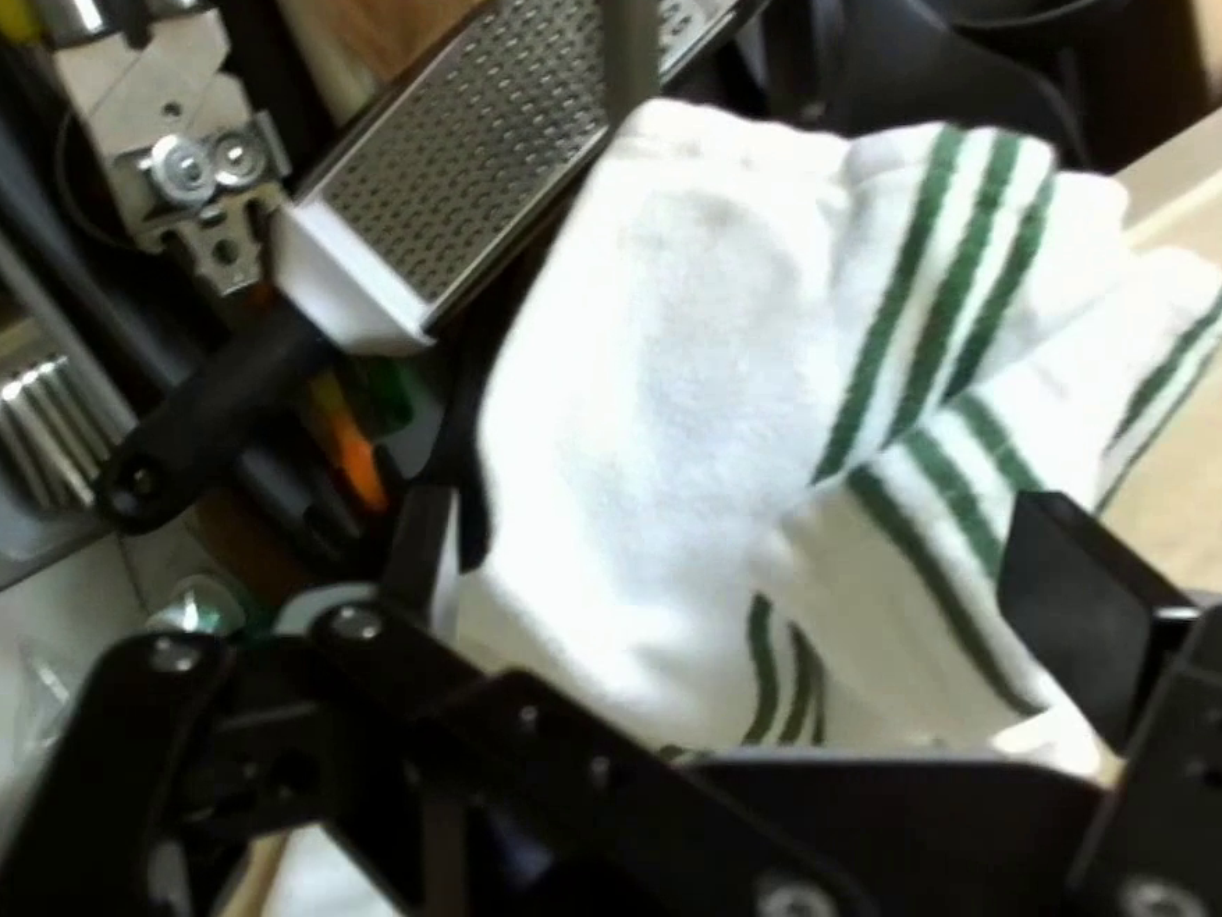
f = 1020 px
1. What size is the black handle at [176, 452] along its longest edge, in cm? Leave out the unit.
9.0
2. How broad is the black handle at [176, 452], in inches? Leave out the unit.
1.0
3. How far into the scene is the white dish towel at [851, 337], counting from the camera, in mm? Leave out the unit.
221
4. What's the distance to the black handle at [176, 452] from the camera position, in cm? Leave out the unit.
32.1
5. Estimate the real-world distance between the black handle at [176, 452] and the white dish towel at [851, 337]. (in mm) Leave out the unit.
209
